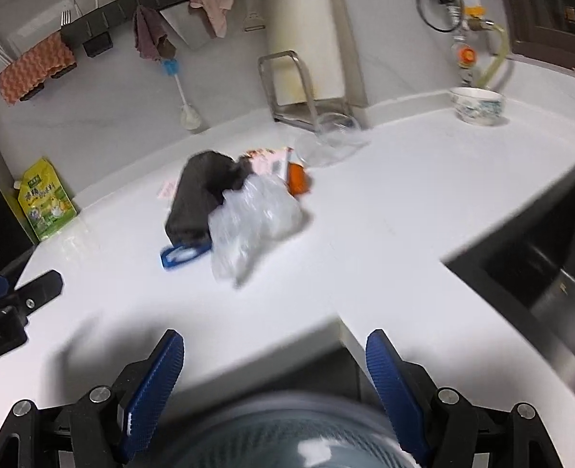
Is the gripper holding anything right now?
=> No, the gripper's fingers are open with nothing between them.
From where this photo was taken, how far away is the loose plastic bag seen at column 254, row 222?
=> approximately 264 millimetres
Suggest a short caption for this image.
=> Gripper above a cluttered white kitchen counter
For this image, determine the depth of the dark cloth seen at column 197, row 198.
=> approximately 287 millimetres
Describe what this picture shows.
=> A robot gripper reaches over a white kitchen counter with a small pile of clutter on it, including a dark cloth and a crumpled clear plastic bag, with a sink at the bottom and cloths hanging on the wall behind.
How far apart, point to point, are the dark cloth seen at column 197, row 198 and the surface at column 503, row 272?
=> approximately 288 millimetres
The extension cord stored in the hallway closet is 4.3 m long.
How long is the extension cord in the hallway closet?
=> The extension cord is 4.3 m long.
